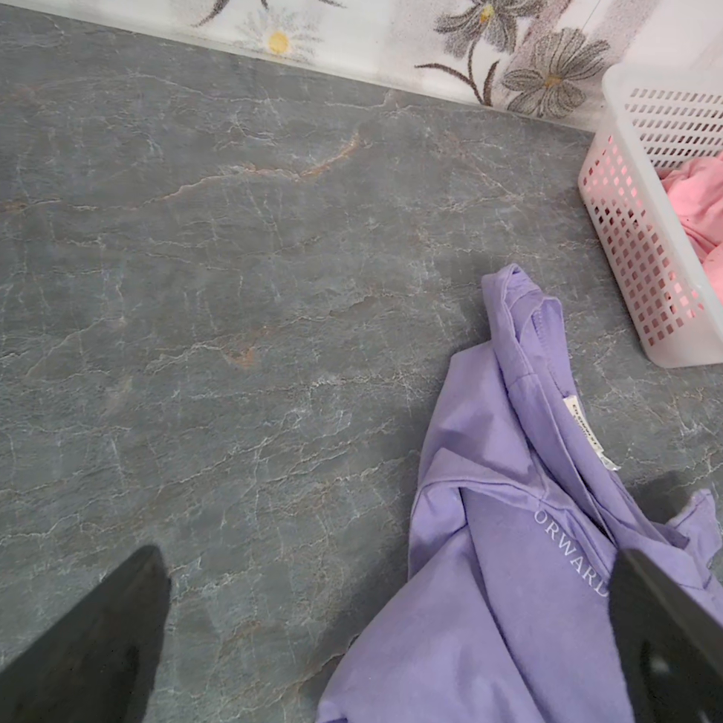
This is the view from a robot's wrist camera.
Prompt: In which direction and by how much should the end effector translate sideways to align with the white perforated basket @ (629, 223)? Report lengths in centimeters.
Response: The off-center distance of the white perforated basket from the gripper centerline is 21.2 centimeters right.

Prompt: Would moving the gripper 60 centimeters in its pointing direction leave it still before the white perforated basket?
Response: nope

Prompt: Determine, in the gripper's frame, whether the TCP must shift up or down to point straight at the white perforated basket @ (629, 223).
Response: In the gripper's frame, the vertical direction toward the white perforated basket @ (629, 223) is down.

